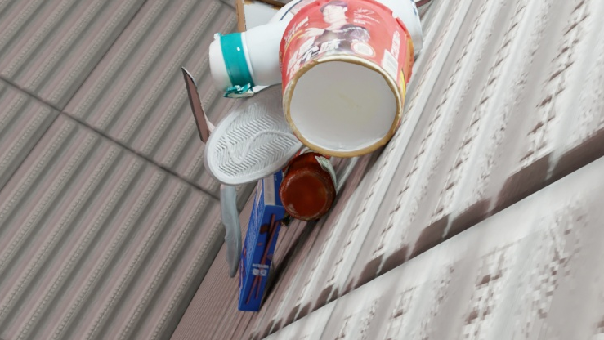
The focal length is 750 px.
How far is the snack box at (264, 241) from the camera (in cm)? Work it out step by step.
Edge pixels: (277, 172), (246, 312)
Physical size ≈ 17.0 cm
Apparent size = √((277 - 246)² + (312 - 172)²) = 143 px
Distance from the camera = focal length × physical size / apparent size = 750 × 17.0 / 143 = 89.2 cm
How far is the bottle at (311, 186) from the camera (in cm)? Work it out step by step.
Edge pixels: (307, 151), (307, 221)
Physical size ≈ 8.2 cm
Apparent size = 221 - 151 = 70 px
Distance from the camera = focal length × physical size / apparent size = 750 × 8.2 / 70 = 87.9 cm
